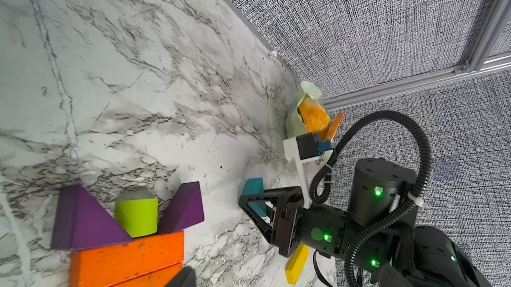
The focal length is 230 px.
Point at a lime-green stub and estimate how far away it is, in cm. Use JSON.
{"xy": [135, 212], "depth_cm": 19.8}
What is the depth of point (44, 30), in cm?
17.0
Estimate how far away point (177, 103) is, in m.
0.267
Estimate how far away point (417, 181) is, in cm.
22.0
